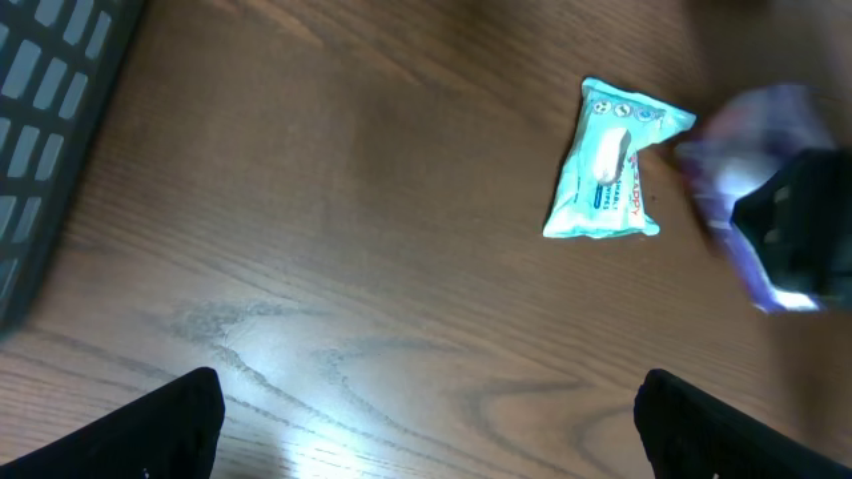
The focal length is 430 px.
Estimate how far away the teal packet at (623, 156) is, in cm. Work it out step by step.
Real span ~ 12.3 cm
Edge pixels: (602, 237), (640, 94)
Span in pixels = sqrt((640 - 602)**2 + (237 - 94)**2) = 148 px
Distance from the camera = focal length * real span / span in pixels = 430 * 12.3 / 148 = 35.7 cm
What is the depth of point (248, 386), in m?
0.307
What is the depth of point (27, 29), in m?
0.187
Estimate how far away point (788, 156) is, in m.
0.307
